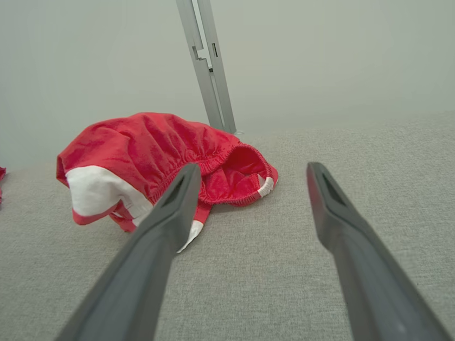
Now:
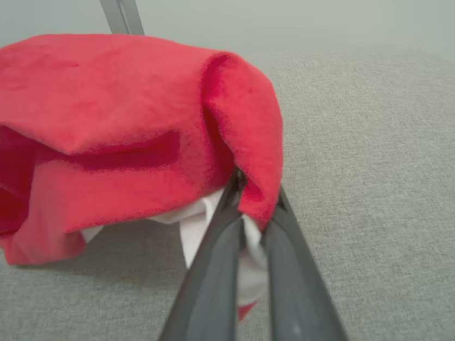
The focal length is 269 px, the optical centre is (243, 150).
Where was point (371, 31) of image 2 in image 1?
[440, 93]
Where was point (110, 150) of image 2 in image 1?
moved
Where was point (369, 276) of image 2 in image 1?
out of view
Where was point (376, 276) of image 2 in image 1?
out of view
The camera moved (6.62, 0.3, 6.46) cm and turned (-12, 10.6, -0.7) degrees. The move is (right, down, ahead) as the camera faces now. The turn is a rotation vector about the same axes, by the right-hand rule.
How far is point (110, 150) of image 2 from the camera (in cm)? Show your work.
Match in image 1: it moved, so can't triangulate
Depth by eye ~ 9.4 cm
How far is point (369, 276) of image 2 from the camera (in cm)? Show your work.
Match in image 1: out of view, so can't triangulate
Depth by eye ~ 14.9 cm
